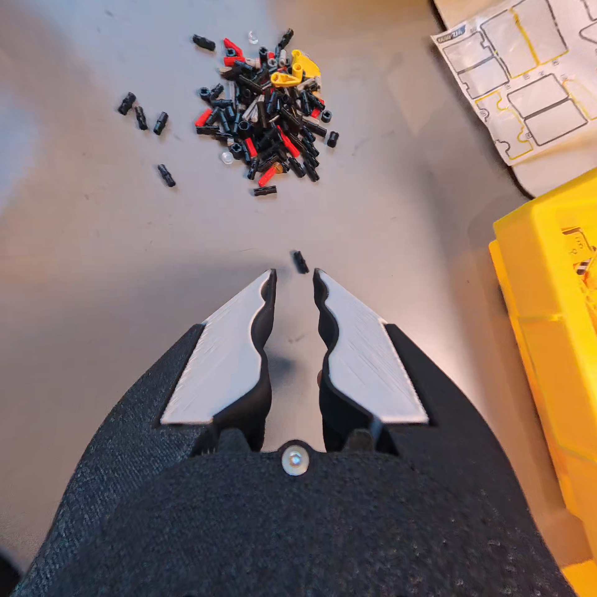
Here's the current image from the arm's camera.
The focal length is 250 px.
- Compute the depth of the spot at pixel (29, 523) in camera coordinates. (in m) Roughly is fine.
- Around 0.14 m.
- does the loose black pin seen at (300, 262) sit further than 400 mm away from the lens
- no
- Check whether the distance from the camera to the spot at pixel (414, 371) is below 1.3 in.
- no
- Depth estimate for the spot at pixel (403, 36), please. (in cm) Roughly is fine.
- It's roughly 21 cm from the lens.
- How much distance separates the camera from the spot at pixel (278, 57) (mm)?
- The spot at pixel (278, 57) sits about 192 mm away.
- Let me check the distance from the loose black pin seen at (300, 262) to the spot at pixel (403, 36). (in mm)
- 218 mm
